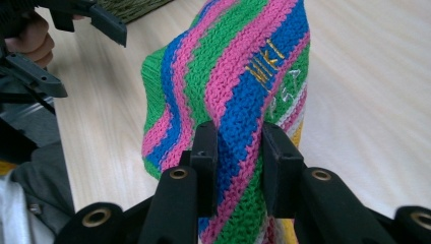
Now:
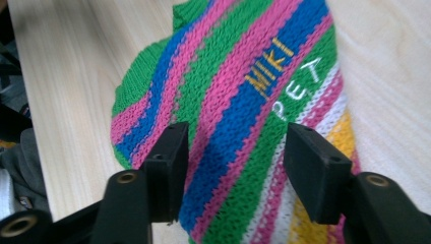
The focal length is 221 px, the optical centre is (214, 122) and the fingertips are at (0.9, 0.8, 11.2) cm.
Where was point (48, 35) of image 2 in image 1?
[75, 78]
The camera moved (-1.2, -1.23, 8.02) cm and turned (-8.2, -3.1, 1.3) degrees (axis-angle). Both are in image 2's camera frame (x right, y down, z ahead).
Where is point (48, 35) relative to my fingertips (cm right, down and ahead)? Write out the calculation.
Match in image 1: (75, 78)
Lens distortion: small
Corrected for the turn = (75, 78) rotated by (8.2, 3.1, -1.3) degrees = (85, 49)
Parallax in x = 85 - 48 = 37 px
Pixels from centre = 85 - 214 = -129 px
Depth = (focal length * move right - pixels from centre * move ahead) / parallax = (221 * (-1.2) - (-129) * 8.02) / 37 = (-265.2 - (-1034.58)) / 37 = 769.38 / 37 = 20.8 cm
Right of the camera ~ -15.8 cm
Down from the camera ~ -8.3 cm
From the fingertips = (right, down, depth) - fingertips = (-15.8, -8.3, 20.8) - (0.9, 0.8, 11.2) = (-16.7, -9.1, 9.6) cm
Between the fingers? no
